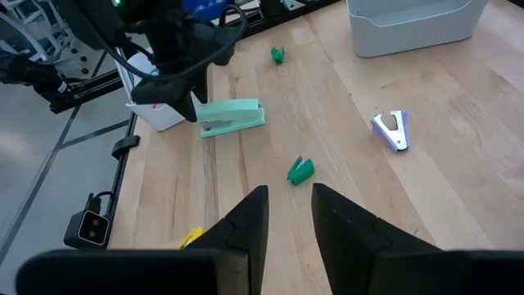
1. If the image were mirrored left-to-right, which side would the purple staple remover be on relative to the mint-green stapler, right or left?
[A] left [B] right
[A]
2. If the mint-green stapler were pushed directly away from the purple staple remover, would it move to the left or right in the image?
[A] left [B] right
[A]
